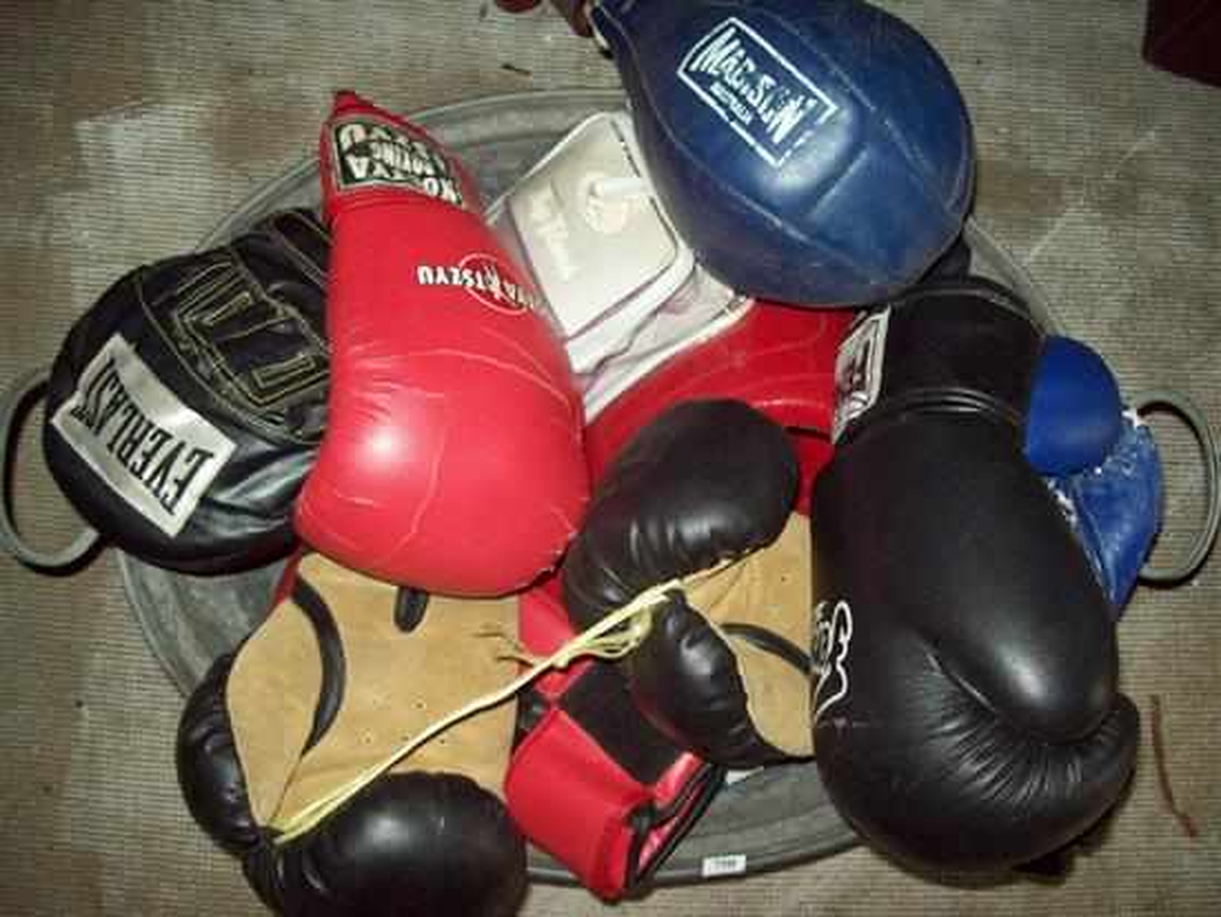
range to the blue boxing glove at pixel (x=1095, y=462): 1092 millimeters.
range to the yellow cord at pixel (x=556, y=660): 1002 millimeters.
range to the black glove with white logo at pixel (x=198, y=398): 1027 millimeters.
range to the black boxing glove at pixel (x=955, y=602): 938 millimeters.
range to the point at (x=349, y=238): 1029 millimeters.
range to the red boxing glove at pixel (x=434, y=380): 993 millimeters.
